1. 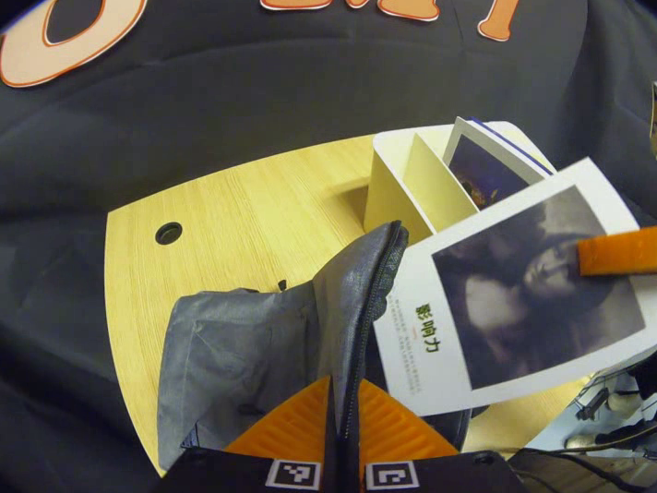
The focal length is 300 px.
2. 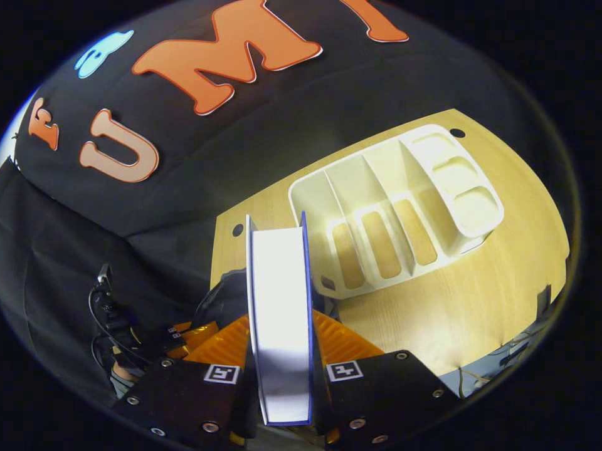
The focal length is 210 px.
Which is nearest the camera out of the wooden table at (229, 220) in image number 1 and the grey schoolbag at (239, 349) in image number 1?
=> The grey schoolbag.
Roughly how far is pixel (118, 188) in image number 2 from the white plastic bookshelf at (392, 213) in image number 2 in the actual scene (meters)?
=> Roughly 0.89 meters.
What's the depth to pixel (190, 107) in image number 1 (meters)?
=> 0.44 meters or so.
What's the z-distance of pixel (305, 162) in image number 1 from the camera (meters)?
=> It's about 0.64 meters away.
